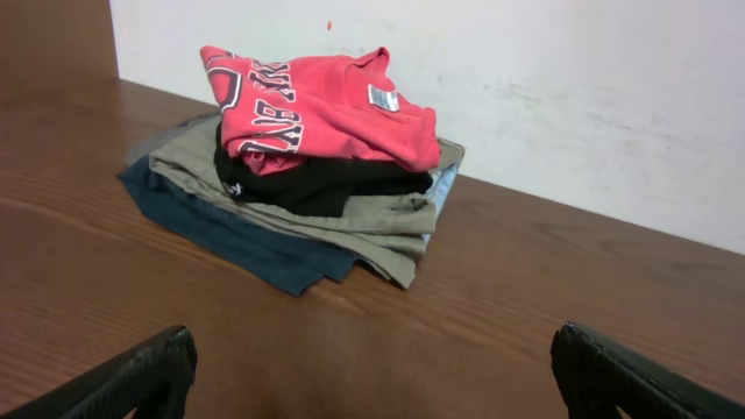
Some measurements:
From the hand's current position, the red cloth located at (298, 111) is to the left.
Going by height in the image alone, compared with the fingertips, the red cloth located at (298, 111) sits higher.
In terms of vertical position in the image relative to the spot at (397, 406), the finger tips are further up.
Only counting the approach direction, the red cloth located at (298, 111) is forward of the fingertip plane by 290 millimeters.
